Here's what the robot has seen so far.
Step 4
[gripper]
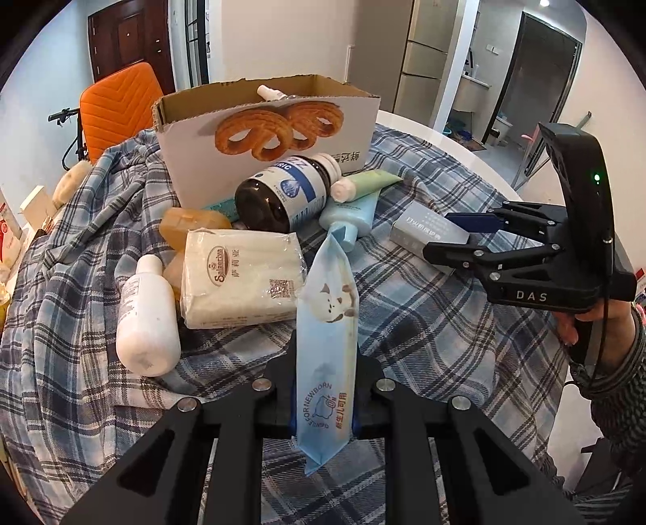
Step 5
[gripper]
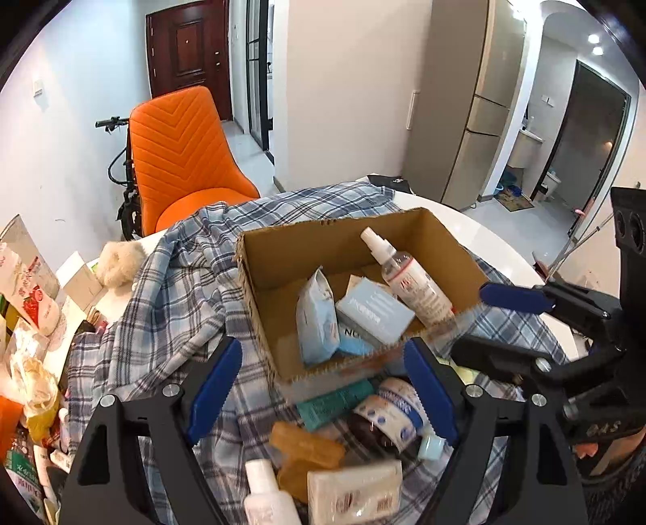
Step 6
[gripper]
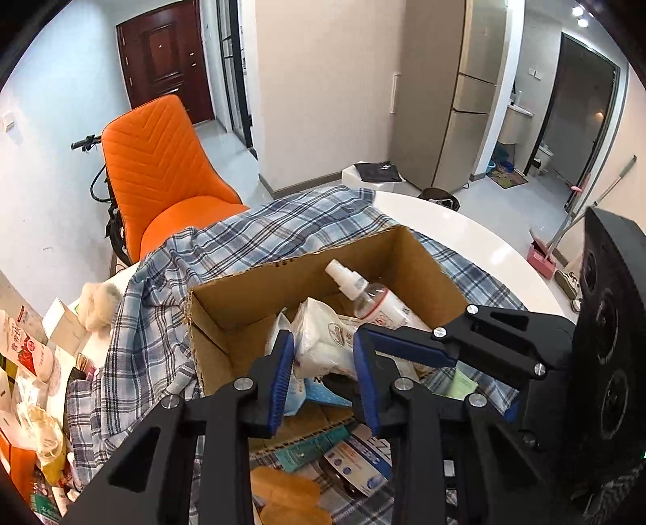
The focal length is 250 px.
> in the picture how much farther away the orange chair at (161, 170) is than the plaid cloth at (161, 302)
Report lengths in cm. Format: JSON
{"value_cm": 47.3}
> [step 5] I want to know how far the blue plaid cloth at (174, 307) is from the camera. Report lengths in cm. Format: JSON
{"value_cm": 26.7}
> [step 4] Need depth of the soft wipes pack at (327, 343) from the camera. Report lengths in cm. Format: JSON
{"value_cm": 7.8}
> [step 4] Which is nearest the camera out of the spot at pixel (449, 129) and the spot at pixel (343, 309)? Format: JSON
{"value": "spot at pixel (343, 309)"}
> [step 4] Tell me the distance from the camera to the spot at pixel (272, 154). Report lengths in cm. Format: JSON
{"value_cm": 19.8}
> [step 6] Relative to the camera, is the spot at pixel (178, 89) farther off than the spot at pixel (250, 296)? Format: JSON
{"value": true}
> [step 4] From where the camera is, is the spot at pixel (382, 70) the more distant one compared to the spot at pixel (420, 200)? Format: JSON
{"value": true}
